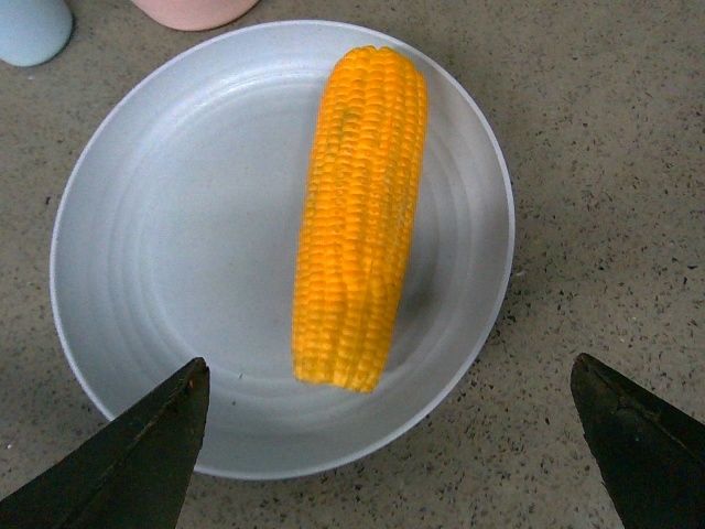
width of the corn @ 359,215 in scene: 46 mm.
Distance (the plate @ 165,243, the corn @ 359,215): 120 mm.
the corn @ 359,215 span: 146 mm.
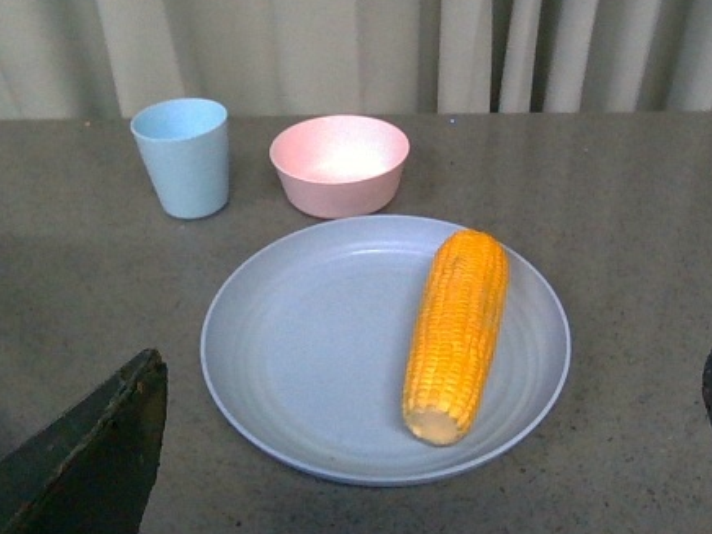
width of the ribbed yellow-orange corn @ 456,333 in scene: 48 mm.
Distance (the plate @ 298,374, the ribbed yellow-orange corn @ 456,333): 104 mm.
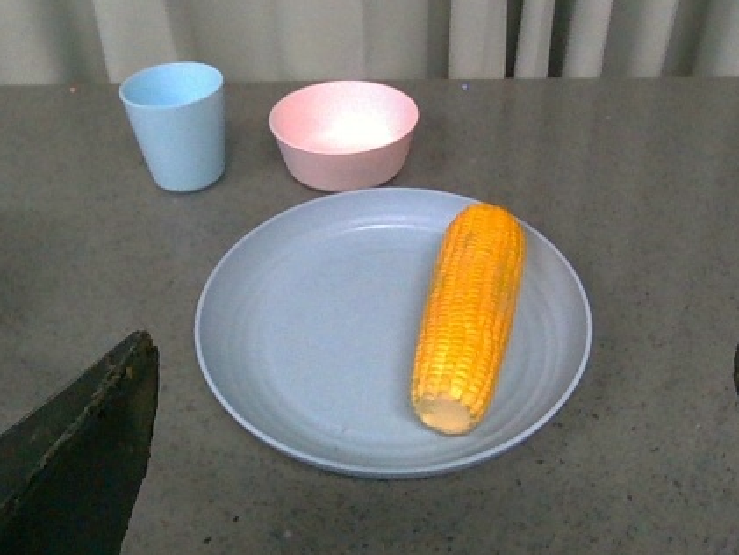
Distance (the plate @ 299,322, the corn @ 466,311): 111 mm.
